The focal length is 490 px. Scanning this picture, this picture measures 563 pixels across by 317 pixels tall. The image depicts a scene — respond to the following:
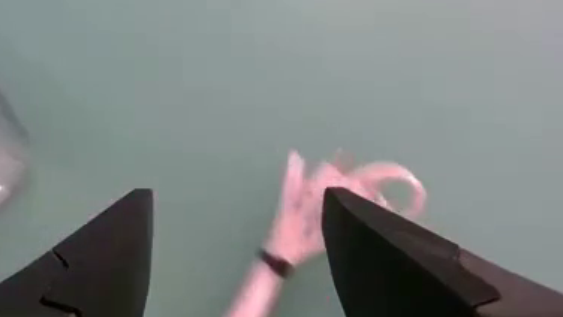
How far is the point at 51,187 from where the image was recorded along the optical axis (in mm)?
228

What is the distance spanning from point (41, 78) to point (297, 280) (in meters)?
0.176

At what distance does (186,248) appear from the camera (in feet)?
0.705

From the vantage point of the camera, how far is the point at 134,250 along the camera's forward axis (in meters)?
0.081

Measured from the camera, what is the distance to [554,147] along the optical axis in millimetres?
230

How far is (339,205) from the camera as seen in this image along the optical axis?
10.1 centimetres

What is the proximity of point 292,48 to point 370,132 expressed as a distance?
0.061 metres

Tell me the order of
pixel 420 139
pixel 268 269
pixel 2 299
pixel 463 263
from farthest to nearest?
pixel 420 139 > pixel 268 269 > pixel 463 263 > pixel 2 299

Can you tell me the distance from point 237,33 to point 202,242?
0.382ft

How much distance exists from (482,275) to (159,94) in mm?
204

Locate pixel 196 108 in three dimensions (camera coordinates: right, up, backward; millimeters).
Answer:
(-43, 26, -244)

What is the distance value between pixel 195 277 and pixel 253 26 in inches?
5.41

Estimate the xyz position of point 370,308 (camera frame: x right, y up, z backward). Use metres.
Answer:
(0.015, -0.026, -0.090)

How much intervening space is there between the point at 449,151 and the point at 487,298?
0.172 metres

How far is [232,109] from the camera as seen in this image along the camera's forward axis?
0.797 ft

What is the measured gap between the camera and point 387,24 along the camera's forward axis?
0.262m

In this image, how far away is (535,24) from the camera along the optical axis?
0.258 meters

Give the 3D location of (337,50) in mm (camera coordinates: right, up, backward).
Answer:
(28, 56, -256)

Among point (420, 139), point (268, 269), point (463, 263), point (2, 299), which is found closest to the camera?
point (2, 299)

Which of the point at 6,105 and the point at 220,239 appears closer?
the point at 220,239

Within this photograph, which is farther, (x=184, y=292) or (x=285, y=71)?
(x=285, y=71)

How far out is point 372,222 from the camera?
0.297 feet

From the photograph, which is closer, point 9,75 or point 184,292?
point 184,292
